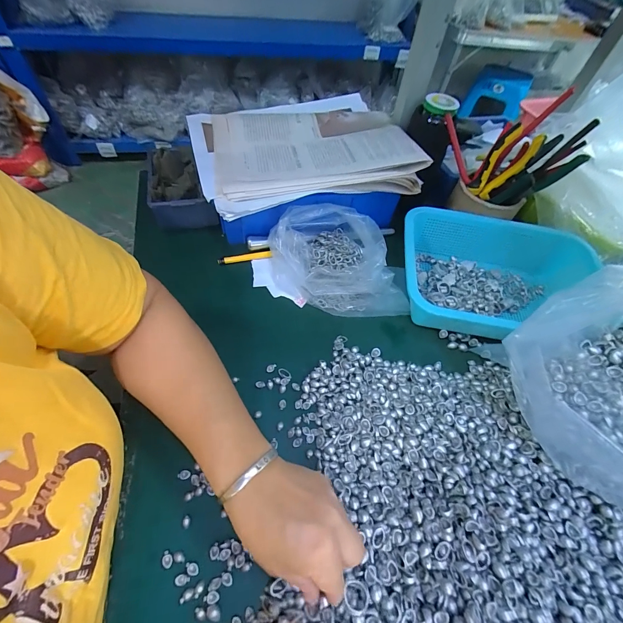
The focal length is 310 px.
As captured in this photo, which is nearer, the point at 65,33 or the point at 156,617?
the point at 156,617

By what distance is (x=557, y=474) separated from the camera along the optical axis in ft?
0.950

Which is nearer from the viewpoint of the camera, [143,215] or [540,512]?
[540,512]

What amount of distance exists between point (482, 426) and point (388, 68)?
1652 millimetres

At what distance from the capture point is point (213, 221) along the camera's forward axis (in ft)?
1.604

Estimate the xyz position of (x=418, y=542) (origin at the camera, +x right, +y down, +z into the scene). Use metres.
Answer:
(0.096, 0.207, 0.279)

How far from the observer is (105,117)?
2.163m

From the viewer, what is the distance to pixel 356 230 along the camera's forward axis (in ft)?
1.511

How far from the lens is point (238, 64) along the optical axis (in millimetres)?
1954

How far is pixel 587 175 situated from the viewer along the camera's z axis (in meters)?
0.444

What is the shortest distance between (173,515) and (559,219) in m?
0.614

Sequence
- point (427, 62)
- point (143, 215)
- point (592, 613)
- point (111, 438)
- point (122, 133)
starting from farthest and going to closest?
point (122, 133) > point (143, 215) > point (427, 62) > point (592, 613) > point (111, 438)

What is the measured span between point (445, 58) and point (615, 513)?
165.7cm

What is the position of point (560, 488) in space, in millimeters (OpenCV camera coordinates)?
(227, 160, 284)

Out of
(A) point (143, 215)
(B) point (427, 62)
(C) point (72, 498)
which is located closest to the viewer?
(C) point (72, 498)

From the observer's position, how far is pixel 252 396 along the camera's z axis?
0.351 metres

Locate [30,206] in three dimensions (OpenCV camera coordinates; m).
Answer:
(-0.175, -0.065, 0.194)

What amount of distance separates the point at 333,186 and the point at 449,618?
1.461 ft

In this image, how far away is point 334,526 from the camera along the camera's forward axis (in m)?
0.226

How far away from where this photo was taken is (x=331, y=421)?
33.8 centimetres

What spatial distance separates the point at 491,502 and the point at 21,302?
389 mm

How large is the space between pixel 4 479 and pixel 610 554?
439mm

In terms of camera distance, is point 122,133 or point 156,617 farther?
point 122,133
